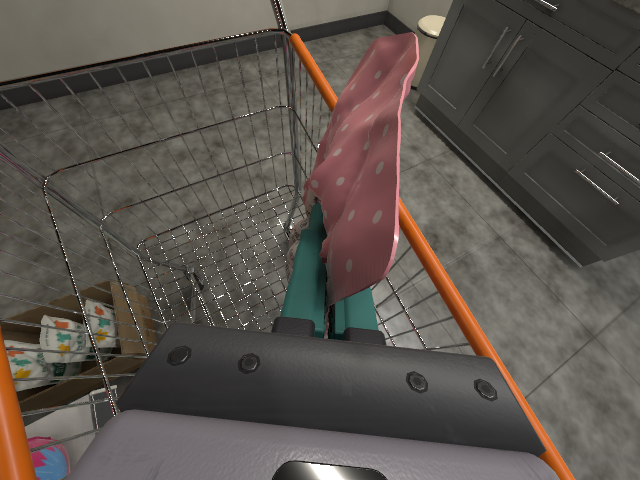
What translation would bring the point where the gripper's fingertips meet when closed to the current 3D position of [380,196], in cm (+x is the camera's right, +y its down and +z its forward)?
(0.8, 0.5, -10.3)

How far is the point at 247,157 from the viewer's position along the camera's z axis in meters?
1.52

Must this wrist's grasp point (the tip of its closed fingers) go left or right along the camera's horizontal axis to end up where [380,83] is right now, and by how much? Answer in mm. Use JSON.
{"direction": "right", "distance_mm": 20}

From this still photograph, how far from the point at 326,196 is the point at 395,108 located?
0.04 meters

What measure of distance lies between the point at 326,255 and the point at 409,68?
75mm

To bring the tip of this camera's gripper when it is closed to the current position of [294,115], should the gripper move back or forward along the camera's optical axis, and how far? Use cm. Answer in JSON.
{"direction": "forward", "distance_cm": 42.9}

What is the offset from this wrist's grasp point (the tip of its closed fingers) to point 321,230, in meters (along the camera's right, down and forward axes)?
(-0.006, 0.011, -0.038)

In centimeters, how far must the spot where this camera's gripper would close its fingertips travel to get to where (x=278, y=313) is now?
103.2

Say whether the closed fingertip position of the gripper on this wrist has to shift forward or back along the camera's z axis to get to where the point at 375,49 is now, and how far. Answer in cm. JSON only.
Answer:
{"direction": "back", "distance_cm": 4.7}

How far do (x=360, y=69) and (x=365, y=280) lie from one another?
12.3 centimetres

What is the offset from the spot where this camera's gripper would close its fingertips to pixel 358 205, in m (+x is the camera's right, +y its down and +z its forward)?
(0.004, 0.006, -0.093)

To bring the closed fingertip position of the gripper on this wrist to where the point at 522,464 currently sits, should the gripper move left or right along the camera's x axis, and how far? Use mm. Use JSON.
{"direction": "right", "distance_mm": 28}

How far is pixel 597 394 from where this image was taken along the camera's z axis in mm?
1056

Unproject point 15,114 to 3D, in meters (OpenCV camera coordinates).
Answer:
(-1.880, -0.775, 1.555)

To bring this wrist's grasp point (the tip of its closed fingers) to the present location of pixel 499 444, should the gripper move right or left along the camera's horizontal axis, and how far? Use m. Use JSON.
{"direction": "right", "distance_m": 0.026}

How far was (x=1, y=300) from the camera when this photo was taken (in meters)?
1.07

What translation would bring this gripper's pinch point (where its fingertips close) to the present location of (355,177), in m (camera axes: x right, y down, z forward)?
(0.006, -0.007, -0.074)

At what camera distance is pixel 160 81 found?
1782mm

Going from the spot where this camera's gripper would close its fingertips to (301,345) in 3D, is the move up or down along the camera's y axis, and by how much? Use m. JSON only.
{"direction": "down", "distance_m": 0.041}

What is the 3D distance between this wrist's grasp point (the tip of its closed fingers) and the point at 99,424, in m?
0.61
